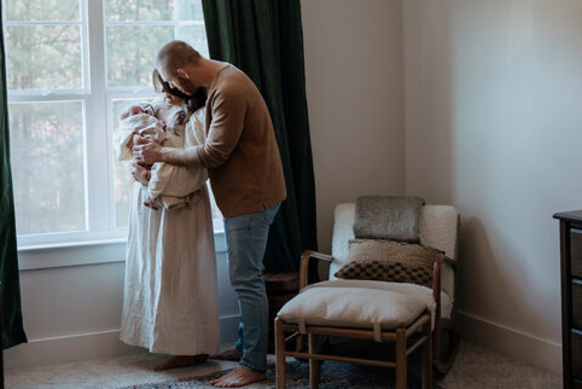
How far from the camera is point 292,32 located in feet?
16.2

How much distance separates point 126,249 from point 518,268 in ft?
6.16

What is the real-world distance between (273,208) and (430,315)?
0.84 metres

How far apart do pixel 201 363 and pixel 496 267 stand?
1514 millimetres

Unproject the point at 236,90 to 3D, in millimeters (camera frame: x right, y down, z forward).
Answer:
(-238, -451, 4138)

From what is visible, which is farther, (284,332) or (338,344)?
(338,344)

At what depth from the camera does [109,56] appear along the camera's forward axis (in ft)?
15.5

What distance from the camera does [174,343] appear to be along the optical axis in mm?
4396

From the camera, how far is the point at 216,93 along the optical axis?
4.15 m

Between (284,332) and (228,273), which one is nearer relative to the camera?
(284,332)

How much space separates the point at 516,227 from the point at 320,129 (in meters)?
1.15

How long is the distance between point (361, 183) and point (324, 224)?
321 mm

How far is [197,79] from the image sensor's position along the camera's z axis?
4267 millimetres

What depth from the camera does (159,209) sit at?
4.34 meters

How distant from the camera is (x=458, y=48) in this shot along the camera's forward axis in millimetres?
5007

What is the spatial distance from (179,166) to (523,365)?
186cm

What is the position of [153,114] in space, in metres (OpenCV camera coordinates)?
(-0.65, -0.38, 4.49)

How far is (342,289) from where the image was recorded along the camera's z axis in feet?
13.2

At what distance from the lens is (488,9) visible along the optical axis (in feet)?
15.6

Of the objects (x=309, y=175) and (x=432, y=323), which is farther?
(x=309, y=175)

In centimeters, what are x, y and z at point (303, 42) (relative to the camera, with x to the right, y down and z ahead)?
(7, -80, 506)
